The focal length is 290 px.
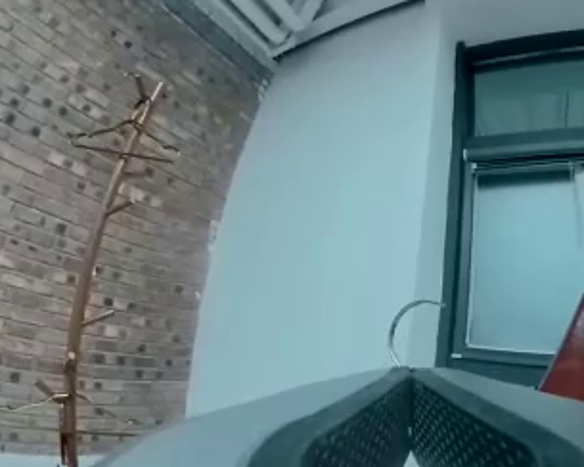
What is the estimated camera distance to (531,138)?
0.755 m

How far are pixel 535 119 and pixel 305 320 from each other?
1284 millimetres

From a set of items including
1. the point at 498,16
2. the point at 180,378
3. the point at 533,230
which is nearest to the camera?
the point at 533,230

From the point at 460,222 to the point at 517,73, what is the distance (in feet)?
2.981

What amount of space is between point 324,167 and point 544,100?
1059mm

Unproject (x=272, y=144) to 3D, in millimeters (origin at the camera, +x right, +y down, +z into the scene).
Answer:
(-108, -442, 1468)

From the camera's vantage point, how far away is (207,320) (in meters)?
1.399

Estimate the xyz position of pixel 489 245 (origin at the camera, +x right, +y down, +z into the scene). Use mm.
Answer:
(699, 48, 870)

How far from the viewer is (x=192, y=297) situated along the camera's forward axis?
1.457 meters

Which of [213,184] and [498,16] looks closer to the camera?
[498,16]

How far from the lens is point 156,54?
4.225 feet

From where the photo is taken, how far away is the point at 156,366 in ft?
4.293

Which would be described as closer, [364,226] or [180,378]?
[364,226]

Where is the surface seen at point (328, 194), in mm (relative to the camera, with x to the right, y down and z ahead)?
(130, -146, 1074)

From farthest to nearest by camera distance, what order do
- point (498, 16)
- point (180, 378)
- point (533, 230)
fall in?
1. point (180, 378)
2. point (498, 16)
3. point (533, 230)

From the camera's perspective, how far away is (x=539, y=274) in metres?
0.721

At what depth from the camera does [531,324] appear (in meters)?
0.701

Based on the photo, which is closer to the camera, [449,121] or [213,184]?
[449,121]

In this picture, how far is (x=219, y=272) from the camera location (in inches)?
56.62

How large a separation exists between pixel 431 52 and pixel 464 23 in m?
0.364

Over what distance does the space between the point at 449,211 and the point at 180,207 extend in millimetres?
1191

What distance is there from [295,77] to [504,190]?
4.211 ft

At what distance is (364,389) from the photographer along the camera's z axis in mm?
89
